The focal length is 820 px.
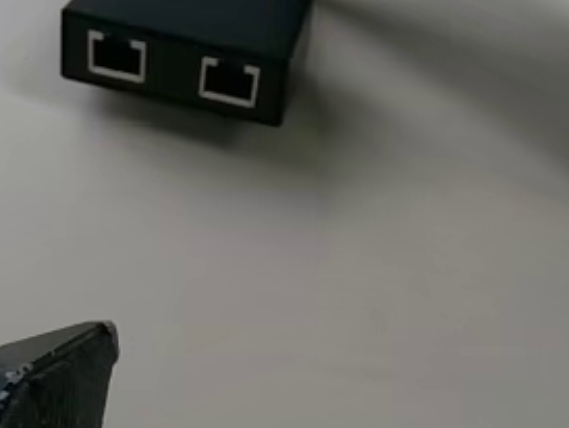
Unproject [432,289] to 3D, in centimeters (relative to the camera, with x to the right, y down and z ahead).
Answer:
(3.5, 1.8, 19.2)

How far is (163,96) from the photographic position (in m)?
0.211

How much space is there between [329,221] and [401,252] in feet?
0.063

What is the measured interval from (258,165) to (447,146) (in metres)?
0.056

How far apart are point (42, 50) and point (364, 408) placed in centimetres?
12.3

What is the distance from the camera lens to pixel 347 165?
8.43 inches

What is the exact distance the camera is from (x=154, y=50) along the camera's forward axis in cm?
20.8

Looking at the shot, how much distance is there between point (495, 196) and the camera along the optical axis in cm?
21.9

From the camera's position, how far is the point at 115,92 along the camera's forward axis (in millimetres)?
212

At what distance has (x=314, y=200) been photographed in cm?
20.3

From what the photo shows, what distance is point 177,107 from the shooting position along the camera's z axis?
214 millimetres

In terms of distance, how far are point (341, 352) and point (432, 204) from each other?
0.056m

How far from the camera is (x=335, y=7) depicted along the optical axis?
0.256 meters

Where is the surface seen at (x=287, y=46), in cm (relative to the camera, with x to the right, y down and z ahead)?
(0.1, -4.2, 21.3)

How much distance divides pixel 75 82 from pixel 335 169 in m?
0.069

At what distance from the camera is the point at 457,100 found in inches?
9.50

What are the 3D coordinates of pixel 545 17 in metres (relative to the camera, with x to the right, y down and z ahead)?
(0.087, -0.065, 0.279)
